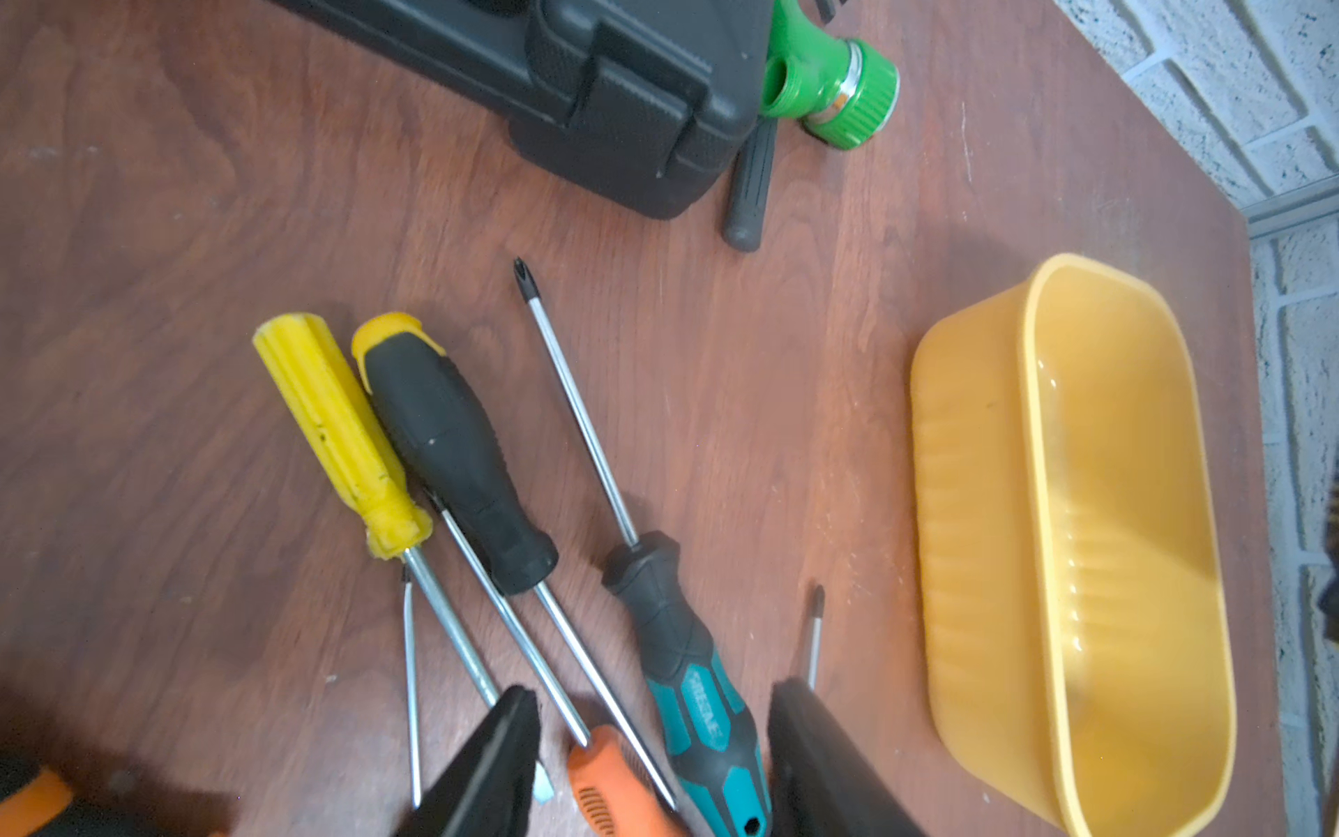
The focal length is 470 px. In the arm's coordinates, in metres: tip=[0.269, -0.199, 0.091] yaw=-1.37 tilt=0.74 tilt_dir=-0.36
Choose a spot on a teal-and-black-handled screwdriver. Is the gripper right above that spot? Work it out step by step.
Teal-and-black-handled screwdriver: pixel (704, 713)
Where the gripper would land: (567, 616)
Error right in the image: about 0.042 m
Error up in the image: about -0.029 m
Image right, in the arm's axes = (cos(yaw), sin(yaw)) = (cos(-1.37), sin(-1.37)) = (0.199, -0.980)
Image up, in the arm's axes = (-sin(yaw), cos(yaw)) = (0.980, 0.199)
Move = error right * image right + error up * image up = 0.042 * (0.199, -0.980) + (-0.029) * (0.980, 0.199) = (-0.020, -0.047) m
Target = tip + move = (0.269, -0.199) + (-0.020, -0.047) = (0.249, -0.246) m
Distance to move = sqrt((-0.020)^2 + (-0.047)^2) = 0.051 m
Lined up (within 0.02 m)? 0.051 >= 0.02, so no
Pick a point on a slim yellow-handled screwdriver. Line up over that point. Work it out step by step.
Slim yellow-handled screwdriver: pixel (295, 341)
Where the gripper would land: (567, 616)
Error right in the image: about -0.079 m
Error up in the image: about 0.077 m
Image right, in the arm's axes = (cos(yaw), sin(yaw)) = (cos(-1.37), sin(-1.37)) = (0.199, -0.980)
Image up, in the arm's axes = (-sin(yaw), cos(yaw)) = (0.980, 0.199)
Move = error right * image right + error up * image up = -0.079 * (0.199, -0.980) + 0.077 * (0.980, 0.199) = (0.060, 0.093) m
Target = tip + move = (0.269, -0.199) + (0.060, 0.093) = (0.329, -0.106) m
Distance to move = sqrt(0.060^2 + 0.093^2) = 0.111 m
Lined up before the move (within 0.02 m)? 0.111 >= 0.02, so no
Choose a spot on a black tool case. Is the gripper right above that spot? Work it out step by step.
Black tool case: pixel (625, 85)
Where the gripper would land: (567, 616)
Error right in the image: about -0.001 m
Error up in the image: about 0.147 m
Image right, in the arm's axes = (cos(yaw), sin(yaw)) = (cos(-1.37), sin(-1.37)) = (0.199, -0.980)
Image up, in the arm's axes = (-sin(yaw), cos(yaw)) = (0.980, 0.199)
Move = error right * image right + error up * image up = -0.001 * (0.199, -0.980) + 0.147 * (0.980, 0.199) = (0.144, 0.030) m
Target = tip + move = (0.269, -0.199) + (0.144, 0.030) = (0.413, -0.169) m
Distance to move = sqrt(0.144^2 + 0.030^2) = 0.147 m
Lined up (within 0.02 m)? 0.147 >= 0.02, so no
